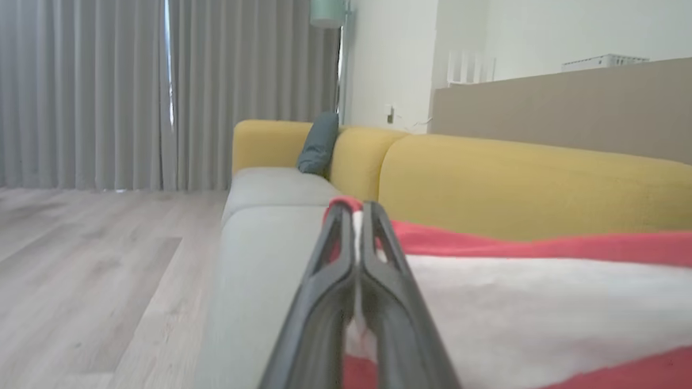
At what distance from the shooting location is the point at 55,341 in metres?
1.157

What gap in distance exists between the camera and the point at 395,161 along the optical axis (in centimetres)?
147.4

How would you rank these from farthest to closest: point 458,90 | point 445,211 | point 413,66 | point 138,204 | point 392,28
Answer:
point 138,204 → point 392,28 → point 413,66 → point 458,90 → point 445,211

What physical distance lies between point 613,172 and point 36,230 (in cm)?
265.6

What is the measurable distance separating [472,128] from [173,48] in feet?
9.277

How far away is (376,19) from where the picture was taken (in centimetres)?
264.2

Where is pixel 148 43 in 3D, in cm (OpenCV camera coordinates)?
(-166.0, -127.0, 321.8)

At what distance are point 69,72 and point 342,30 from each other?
7.664ft

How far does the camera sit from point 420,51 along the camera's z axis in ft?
6.391

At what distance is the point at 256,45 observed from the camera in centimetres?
343.9

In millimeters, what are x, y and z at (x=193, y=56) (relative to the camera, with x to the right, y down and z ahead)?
(-1322, -1196, 3324)

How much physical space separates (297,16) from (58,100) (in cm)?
212.7

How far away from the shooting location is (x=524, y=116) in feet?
3.969

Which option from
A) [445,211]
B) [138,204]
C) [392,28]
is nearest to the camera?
[445,211]

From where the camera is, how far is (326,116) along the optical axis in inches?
94.84

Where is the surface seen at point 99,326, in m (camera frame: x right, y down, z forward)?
(-0.795, 0.428, 1.261)

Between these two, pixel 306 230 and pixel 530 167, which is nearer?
pixel 530 167

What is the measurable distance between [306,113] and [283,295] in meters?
3.066

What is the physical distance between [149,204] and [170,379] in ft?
7.151

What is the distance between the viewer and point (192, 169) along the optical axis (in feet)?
11.442

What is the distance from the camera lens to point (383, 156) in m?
1.643

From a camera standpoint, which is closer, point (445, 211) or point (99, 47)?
point (445, 211)

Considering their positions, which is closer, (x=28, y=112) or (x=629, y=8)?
(x=629, y=8)
